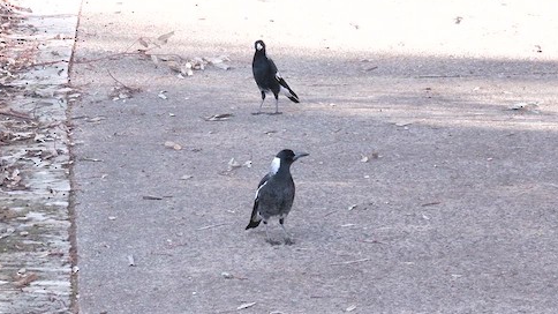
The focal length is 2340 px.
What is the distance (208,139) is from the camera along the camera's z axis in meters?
16.6

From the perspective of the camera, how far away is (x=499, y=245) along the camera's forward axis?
12.8 meters

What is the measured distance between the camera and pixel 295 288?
11597 mm

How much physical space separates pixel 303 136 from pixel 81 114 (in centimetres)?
180

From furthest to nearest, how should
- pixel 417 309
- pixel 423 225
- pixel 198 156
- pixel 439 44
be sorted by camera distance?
pixel 439 44 → pixel 198 156 → pixel 423 225 → pixel 417 309

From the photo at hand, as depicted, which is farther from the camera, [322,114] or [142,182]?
[322,114]

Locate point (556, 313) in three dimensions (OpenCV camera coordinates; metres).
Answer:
(1.30, 0.73, 10.96)

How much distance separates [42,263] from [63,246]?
19.8 inches

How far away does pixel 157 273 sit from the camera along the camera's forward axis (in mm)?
11967

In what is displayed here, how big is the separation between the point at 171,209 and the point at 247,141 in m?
2.81

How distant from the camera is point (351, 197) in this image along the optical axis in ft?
46.9

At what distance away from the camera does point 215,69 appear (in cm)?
2032

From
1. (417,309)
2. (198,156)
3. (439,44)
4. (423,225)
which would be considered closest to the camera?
(417,309)

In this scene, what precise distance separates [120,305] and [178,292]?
415 mm

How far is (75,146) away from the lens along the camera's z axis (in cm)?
1600

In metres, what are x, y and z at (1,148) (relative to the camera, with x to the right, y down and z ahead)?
(-1.85, -0.06, 15.61)

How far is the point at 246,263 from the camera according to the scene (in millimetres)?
12239

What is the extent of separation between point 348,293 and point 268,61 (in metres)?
6.50

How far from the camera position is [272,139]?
1675 cm

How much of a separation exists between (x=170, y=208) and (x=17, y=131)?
280cm

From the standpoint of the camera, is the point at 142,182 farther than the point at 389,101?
No

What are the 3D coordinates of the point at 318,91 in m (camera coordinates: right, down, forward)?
(0.33, -0.53, 19.13)

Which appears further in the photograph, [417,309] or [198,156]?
[198,156]
